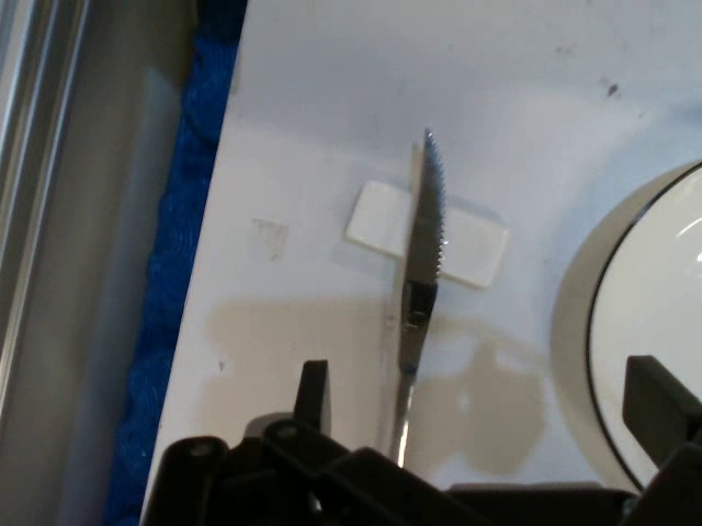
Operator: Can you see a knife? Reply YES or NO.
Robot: YES
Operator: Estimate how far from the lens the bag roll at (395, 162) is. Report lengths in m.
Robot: This photo doesn't show any bag roll.
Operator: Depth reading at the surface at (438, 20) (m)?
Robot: about 0.333 m
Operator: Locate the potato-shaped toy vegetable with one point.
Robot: I don't see any potato-shaped toy vegetable in this image.
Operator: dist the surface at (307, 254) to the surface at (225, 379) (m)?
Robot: about 0.079 m
